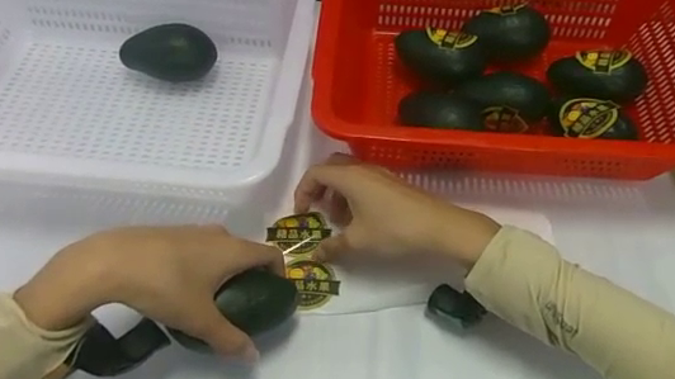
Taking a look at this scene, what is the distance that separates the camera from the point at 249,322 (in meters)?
0.42

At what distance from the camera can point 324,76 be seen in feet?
1.60

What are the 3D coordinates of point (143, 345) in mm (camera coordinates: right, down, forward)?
(-121, 107, 408)

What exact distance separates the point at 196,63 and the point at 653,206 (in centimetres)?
45.5

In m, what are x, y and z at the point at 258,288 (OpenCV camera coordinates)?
(-0.053, 0.074, 0.434)

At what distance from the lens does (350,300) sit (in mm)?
498

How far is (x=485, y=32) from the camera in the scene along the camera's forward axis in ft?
1.96

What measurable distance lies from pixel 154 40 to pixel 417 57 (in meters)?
0.25

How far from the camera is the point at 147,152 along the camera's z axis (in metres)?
0.57

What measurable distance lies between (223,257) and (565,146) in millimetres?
264

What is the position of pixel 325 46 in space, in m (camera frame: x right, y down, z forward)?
(-0.010, -0.134, 0.507)

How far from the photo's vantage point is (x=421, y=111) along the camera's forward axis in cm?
53.6

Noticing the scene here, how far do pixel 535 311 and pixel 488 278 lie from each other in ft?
0.12

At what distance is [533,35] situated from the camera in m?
0.59

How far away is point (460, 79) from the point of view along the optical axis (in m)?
0.57

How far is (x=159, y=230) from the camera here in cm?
38.5
